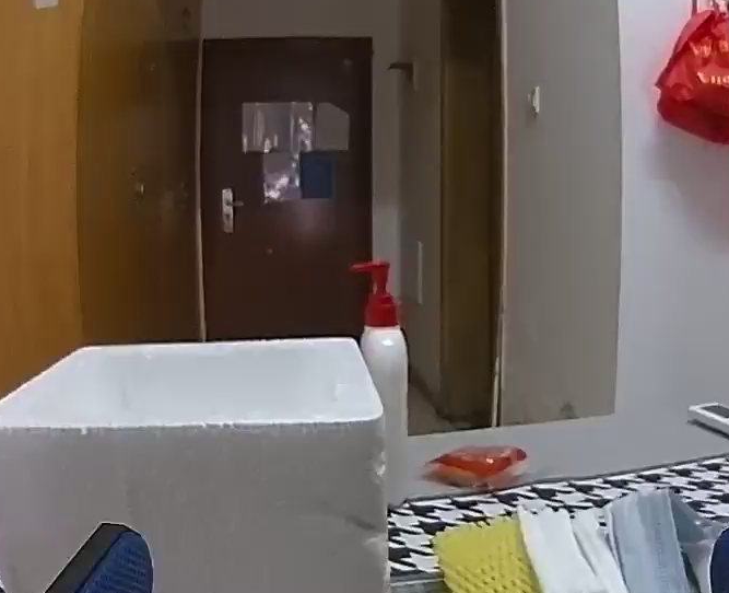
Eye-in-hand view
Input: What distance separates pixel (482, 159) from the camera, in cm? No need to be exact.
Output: 297
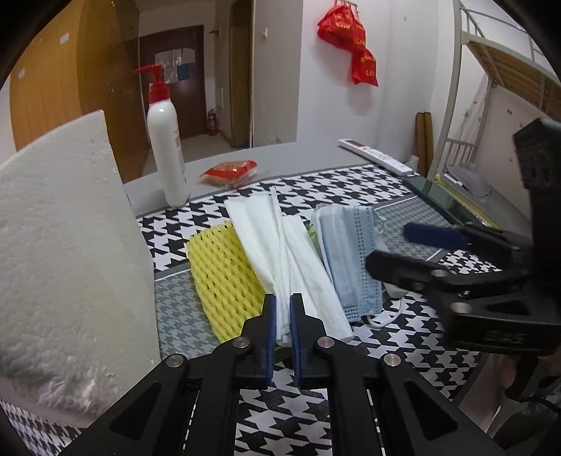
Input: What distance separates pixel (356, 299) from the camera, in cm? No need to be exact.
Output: 15
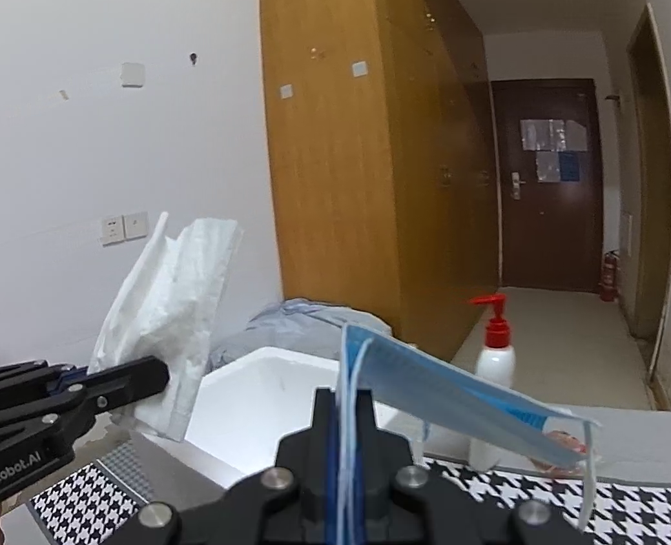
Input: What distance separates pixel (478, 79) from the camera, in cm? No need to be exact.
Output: 289
